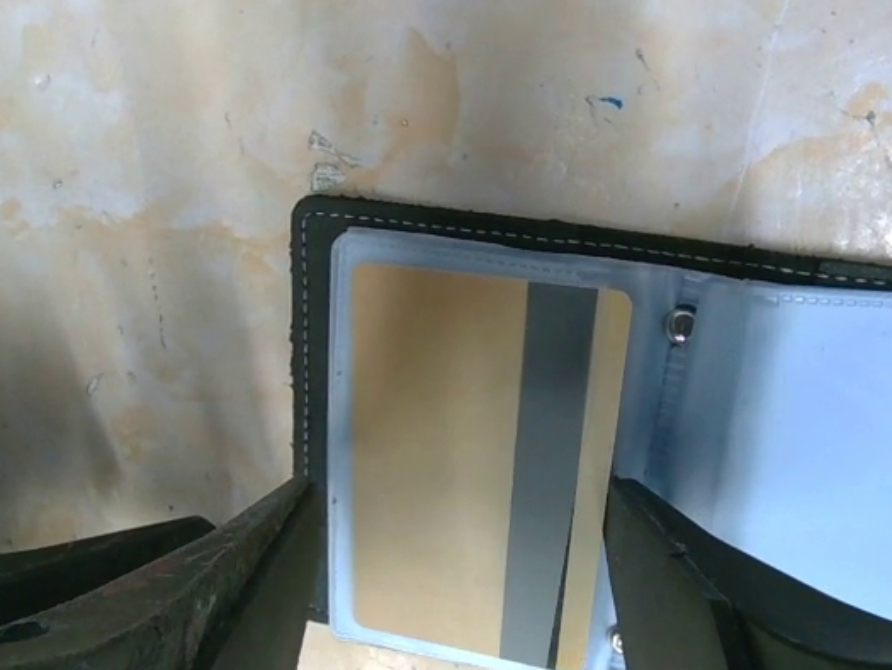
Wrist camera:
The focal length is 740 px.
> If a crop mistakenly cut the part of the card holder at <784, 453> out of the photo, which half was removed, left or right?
right
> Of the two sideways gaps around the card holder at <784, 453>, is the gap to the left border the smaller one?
no
